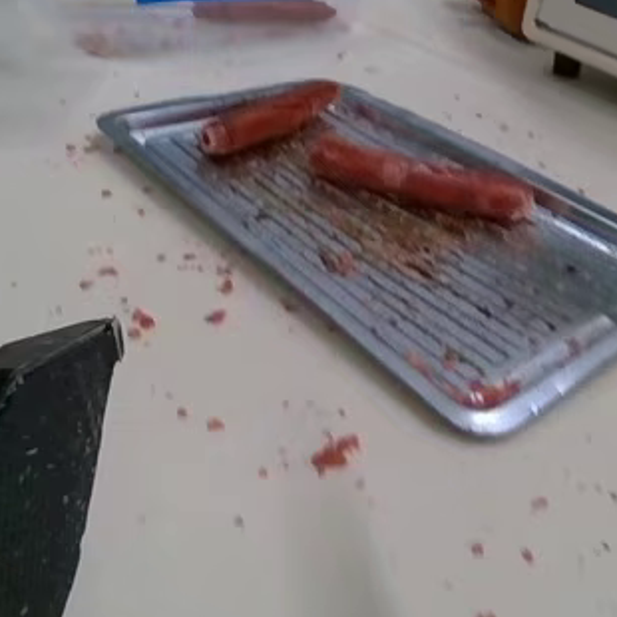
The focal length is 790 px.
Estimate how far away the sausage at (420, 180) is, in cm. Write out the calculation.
True size ≈ 9.5 cm
Edge pixels: (311, 154), (532, 207)
Size in the image = √((532 - 311)² + (207 - 154)²) = 227 px
Distance = focal length × true size / size in the image = 790 × 9.5 / 227 = 33.1 cm
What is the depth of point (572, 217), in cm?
34.1
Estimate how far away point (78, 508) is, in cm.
8.5
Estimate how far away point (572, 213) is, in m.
0.341
